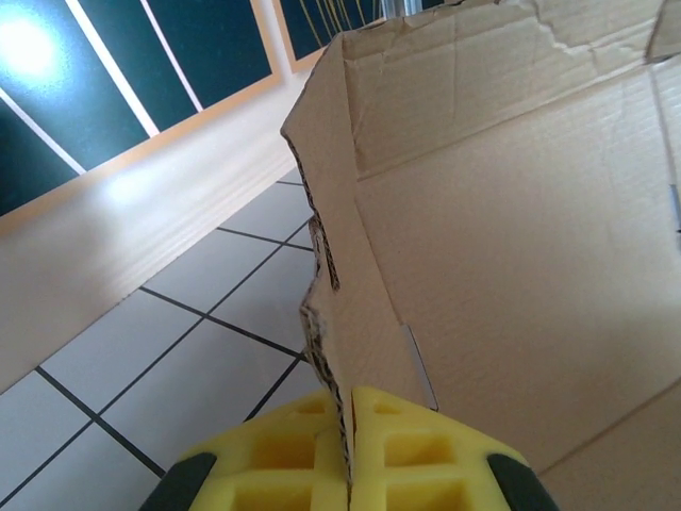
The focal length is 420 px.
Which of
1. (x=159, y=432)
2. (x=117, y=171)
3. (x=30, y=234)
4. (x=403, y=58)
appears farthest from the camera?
(x=117, y=171)

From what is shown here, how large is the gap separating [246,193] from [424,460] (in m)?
0.431

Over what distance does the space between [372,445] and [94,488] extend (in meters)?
0.242

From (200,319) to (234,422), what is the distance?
108 millimetres

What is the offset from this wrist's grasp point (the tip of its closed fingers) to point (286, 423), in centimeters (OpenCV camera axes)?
(-1.1, -0.5, -2.0)

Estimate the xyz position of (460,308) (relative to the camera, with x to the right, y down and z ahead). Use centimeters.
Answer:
(4.6, 1.9, 15.9)

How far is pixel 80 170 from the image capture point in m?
0.331

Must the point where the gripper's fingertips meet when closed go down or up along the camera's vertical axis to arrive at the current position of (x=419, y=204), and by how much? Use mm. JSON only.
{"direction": "up", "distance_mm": 53}

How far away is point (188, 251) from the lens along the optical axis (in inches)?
16.53

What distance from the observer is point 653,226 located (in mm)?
189

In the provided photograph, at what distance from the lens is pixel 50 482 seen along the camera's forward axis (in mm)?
244

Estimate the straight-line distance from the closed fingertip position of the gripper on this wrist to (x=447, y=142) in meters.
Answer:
0.099

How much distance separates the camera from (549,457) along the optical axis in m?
0.183

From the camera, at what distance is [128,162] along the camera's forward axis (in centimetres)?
36.1

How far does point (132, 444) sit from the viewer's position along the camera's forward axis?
252 millimetres

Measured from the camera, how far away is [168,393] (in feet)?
0.912

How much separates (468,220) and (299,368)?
0.160 m

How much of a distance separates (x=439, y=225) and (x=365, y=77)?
2.30 inches

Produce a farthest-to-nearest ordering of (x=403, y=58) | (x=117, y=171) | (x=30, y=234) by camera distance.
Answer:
(x=117, y=171) → (x=30, y=234) → (x=403, y=58)

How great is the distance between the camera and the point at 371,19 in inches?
23.58

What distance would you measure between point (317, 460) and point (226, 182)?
41.8 cm

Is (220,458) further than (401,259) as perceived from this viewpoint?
No

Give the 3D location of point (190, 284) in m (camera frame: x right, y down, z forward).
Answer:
(-0.131, 0.024, 0.374)

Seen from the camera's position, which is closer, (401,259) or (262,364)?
(401,259)

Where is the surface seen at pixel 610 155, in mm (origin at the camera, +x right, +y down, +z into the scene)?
(114, -43, 175)

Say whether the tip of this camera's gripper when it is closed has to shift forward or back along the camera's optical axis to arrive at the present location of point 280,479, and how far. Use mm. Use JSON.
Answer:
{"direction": "back", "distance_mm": 35}
